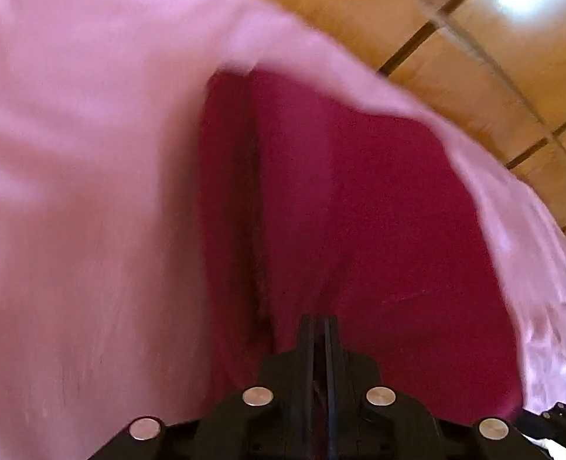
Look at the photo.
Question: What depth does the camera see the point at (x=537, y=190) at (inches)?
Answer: 28.6

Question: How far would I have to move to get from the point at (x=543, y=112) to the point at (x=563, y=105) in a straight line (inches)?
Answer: 2.2

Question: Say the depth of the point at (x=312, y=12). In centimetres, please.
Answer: 48.3

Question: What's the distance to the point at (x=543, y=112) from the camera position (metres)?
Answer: 0.568

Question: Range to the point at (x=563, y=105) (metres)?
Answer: 0.548

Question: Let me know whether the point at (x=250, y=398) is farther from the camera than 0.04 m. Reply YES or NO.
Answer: YES

